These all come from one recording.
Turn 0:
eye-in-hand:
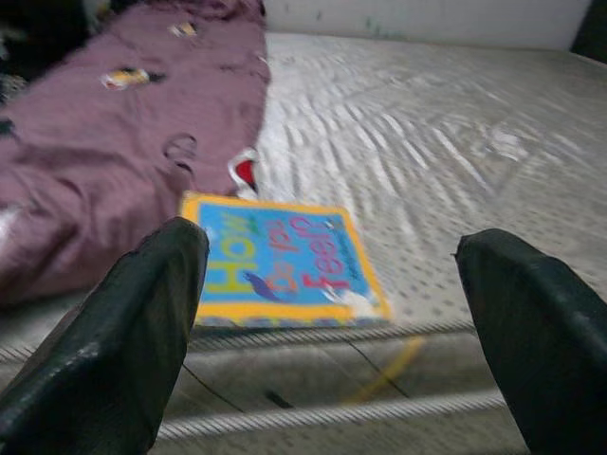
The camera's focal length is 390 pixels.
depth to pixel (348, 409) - 34.1 cm
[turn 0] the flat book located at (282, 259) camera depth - 38.1 cm
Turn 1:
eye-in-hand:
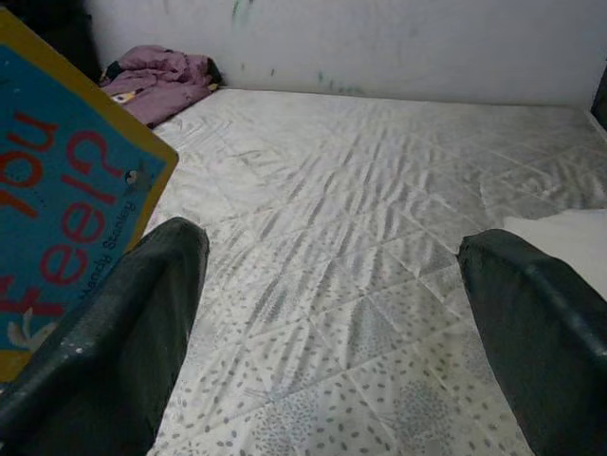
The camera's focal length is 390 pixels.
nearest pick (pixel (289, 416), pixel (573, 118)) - Pixel (289, 416)
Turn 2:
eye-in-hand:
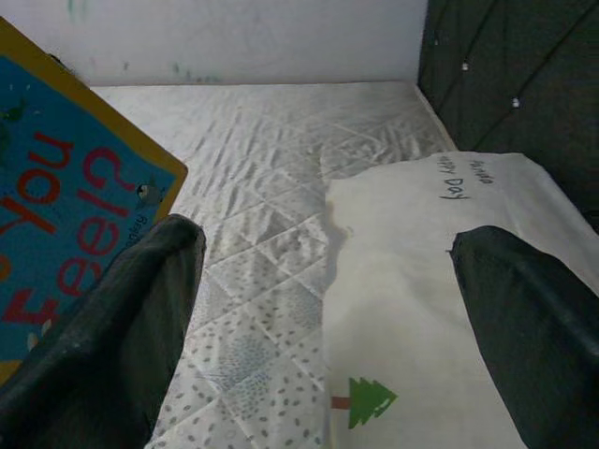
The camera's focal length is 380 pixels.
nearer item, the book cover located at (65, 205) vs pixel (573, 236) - The book cover located at (65, 205)
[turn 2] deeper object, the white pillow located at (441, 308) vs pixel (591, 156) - Pixel (591, 156)
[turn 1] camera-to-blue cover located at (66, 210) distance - 21.7 cm
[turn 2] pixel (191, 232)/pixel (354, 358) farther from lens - Pixel (354, 358)
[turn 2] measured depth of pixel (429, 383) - 30.0 cm
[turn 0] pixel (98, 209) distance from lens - 33.9 cm
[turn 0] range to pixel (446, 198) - 53.6 cm
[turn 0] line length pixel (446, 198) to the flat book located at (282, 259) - 27.8 cm
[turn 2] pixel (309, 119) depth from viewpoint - 109.1 cm
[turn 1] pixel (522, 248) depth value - 8.3 cm
